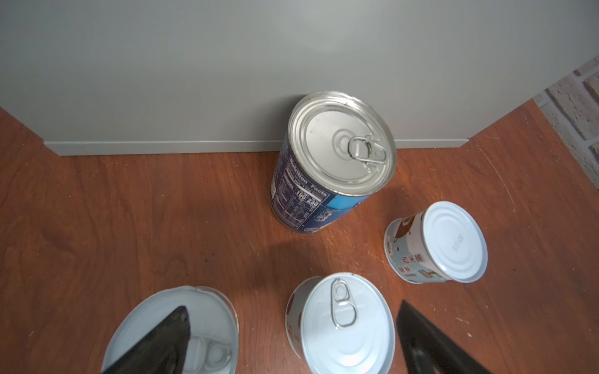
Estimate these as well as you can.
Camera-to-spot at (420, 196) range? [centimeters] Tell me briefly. Somewhere near 29.9 cm.
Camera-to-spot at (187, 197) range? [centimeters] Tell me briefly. Somewhere near 22.4 cm.
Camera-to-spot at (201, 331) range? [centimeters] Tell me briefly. Somewhere near 13.7 cm.
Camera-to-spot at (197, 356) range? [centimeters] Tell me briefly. Somewhere near 13.2 cm.
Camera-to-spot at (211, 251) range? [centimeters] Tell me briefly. Somewhere near 21.1 cm.
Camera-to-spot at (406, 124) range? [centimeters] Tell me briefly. Somewhere near 27.0 cm.
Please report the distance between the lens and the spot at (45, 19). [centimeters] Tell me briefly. Around 11.5 cm.
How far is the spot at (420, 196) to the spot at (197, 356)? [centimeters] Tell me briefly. approx 30.7 cm
